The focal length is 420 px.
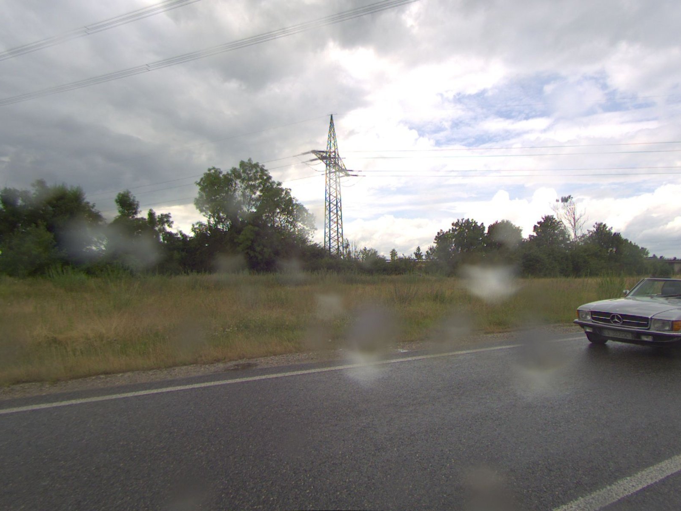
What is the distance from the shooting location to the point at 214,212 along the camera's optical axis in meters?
41.8

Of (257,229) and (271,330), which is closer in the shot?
(271,330)

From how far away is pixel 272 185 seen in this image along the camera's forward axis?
42730 millimetres

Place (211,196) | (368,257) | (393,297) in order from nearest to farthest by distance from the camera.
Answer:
(393,297) < (211,196) < (368,257)

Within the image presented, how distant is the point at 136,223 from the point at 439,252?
55.6 m

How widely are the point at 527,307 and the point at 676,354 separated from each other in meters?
7.52

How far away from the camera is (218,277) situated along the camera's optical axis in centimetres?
2819

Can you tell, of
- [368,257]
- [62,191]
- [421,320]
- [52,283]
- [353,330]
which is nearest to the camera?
[353,330]

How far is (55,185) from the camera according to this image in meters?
39.7

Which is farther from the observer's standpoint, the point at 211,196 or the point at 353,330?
the point at 211,196

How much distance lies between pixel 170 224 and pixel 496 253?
177 ft

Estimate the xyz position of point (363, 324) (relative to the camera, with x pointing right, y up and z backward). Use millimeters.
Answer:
(549, -1583, -10046)

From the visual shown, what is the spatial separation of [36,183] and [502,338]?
4203 cm

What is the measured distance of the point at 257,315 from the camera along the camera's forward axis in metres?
10.2

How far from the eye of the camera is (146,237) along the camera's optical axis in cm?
4183

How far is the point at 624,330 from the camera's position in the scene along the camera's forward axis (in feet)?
25.1

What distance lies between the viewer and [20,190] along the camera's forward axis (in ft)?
117

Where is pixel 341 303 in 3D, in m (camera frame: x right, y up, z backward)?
(0.04, -1.41, -12.68)

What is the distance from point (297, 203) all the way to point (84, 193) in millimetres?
21903

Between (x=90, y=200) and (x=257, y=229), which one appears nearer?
(x=257, y=229)

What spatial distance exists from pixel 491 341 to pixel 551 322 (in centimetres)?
394

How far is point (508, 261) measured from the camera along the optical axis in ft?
247

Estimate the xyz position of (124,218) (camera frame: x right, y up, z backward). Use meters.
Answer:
(-20.38, 3.38, -39.22)
